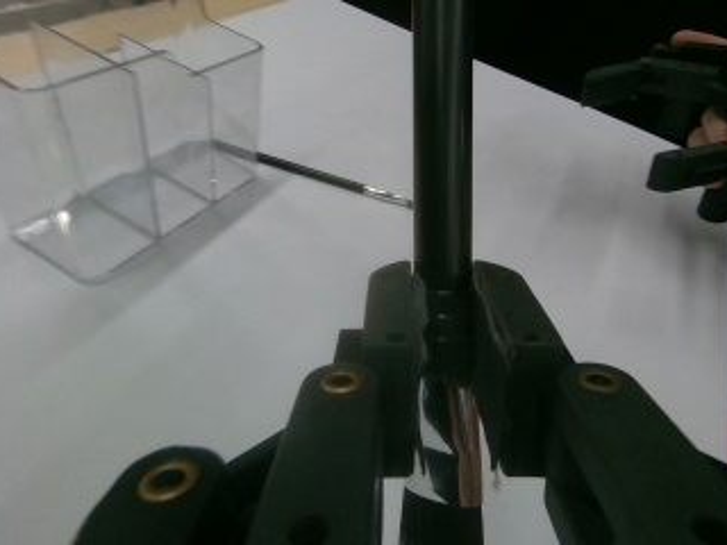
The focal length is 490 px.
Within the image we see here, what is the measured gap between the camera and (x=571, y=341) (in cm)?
27.5

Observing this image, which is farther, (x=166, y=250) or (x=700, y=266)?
(x=700, y=266)

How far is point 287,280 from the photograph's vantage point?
0.268 metres

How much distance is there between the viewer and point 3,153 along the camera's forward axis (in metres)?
0.207

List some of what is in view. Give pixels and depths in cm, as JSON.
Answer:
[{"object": "black handle", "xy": [441, 137], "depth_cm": 8.1}, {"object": "thin brush", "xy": [323, 175], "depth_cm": 33.1}, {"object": "box", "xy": [94, 146], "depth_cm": 20.4}]

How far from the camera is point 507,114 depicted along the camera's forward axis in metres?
0.460

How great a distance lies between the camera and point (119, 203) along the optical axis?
0.755ft

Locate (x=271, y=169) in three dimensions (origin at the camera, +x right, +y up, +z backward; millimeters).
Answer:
(-61, 69, -332)

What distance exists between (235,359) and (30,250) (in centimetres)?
11.8

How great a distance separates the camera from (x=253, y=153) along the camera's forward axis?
30.5 cm

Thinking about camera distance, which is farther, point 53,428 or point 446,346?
point 53,428

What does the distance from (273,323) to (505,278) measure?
17.0 cm

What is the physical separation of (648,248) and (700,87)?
11.6cm

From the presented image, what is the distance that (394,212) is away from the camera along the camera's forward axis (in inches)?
12.82

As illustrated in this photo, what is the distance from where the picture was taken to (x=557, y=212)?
36.4 centimetres

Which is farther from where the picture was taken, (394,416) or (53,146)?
(53,146)

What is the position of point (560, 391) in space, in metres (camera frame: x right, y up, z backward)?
(0.028, -0.017, -0.067)
